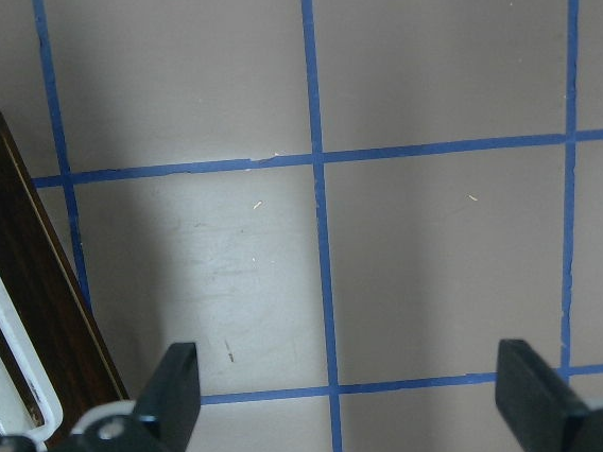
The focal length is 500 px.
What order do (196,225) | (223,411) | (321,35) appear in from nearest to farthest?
(321,35), (196,225), (223,411)

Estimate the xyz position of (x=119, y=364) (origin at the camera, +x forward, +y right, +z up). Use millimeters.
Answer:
(501, -183, -139)

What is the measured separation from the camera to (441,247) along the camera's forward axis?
47.8 centimetres

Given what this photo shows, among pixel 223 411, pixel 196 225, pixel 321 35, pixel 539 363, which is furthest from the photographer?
pixel 223 411

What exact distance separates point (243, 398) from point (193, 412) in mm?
389

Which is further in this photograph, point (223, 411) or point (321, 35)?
point (223, 411)

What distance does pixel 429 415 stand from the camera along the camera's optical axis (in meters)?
0.508

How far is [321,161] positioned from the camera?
0.465 meters

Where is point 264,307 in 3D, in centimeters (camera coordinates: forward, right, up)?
(49.0, -3.6, -8.0)

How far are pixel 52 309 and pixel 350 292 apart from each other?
270 millimetres

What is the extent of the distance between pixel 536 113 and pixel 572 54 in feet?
0.195

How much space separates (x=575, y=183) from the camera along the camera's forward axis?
1.530 ft

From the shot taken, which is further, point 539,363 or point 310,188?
point 310,188

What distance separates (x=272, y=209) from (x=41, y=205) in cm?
21.6

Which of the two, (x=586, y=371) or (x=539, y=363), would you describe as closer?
(x=539, y=363)

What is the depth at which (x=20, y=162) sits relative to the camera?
462mm

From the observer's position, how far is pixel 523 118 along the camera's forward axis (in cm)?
45.6

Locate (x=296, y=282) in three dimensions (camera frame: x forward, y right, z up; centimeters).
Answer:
(48.5, -0.5, -5.6)

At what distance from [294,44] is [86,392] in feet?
1.187

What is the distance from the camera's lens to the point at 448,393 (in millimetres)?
504

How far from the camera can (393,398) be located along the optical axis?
0.505m

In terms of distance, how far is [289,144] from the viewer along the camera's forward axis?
463 mm

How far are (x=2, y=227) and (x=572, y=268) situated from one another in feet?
1.695
